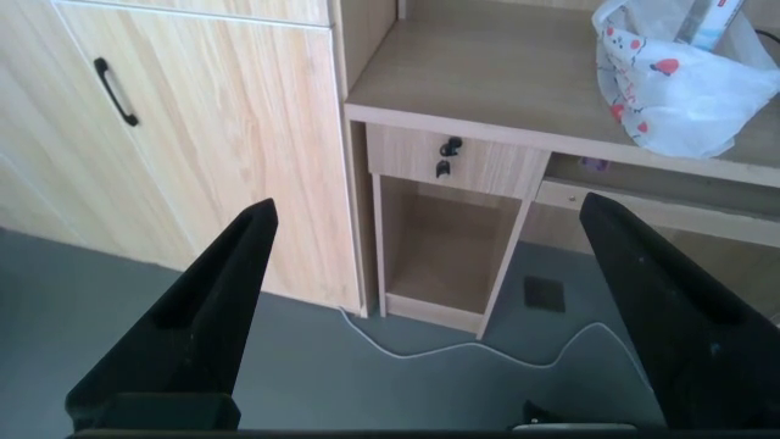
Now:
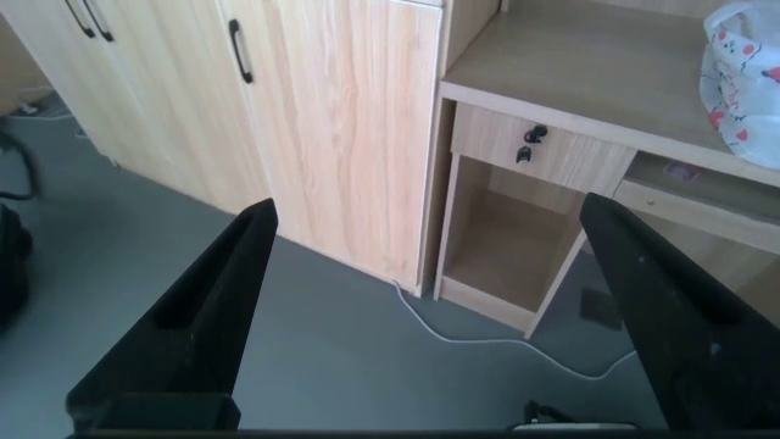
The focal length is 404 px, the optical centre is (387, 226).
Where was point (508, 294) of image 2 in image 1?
[454, 300]
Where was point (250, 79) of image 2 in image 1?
[135, 122]
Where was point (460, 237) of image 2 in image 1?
[397, 250]
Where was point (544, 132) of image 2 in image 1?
[459, 143]
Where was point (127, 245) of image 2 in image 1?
[25, 320]
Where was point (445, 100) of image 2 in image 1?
[353, 122]
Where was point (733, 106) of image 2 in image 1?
[630, 100]
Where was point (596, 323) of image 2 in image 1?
[541, 311]
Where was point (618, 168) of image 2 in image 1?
[536, 170]
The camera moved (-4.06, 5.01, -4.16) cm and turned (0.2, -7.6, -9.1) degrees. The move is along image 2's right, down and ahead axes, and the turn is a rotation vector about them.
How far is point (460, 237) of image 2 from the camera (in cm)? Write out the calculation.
Match in image 1: (397, 250)
Lens distortion: small
Without the rotation = (397, 250) rotated by (-0.2, 7.6, 9.1) degrees = (447, 257)
Shift in y = 257 - 237 = 20 px
Pixels from centre = 257 - 226 = 31 px
Depth = (focal length * move down - pixels from centre * move ahead) / shift = (404 * 5.01 - 31 * (-4.16)) / 20 = (2024.04 - (-128.96)) / 20 = 2153 / 20 = 107.7 cm
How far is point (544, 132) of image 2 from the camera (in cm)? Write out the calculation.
Match in image 1: (459, 143)
Lens distortion: small
Without the rotation = (459, 143) rotated by (-0.2, 7.6, 9.1) degrees = (528, 159)
Shift in y = 159 - 132 = 27 px
Pixels from centre = 159 - 226 = -67 px
Depth = (focal length * move down - pixels from centre * move ahead) / shift = (404 * 5.01 - (-67) * (-4.16)) / 27 = (2024.04 - 278.72) / 27 = 1745.32 / 27 = 64.6 cm
